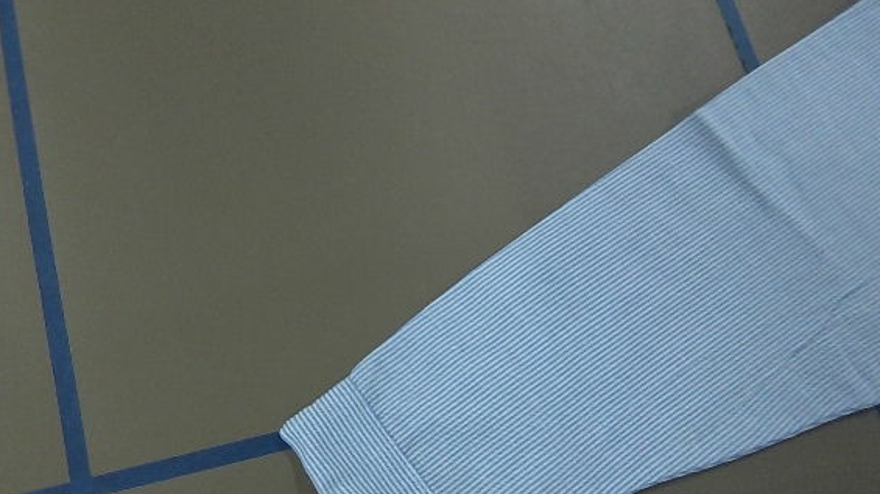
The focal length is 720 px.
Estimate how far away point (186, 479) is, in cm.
35.2
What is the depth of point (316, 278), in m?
0.375
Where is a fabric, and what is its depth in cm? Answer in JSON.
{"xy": [684, 320], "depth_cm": 37.8}
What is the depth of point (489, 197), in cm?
38.8
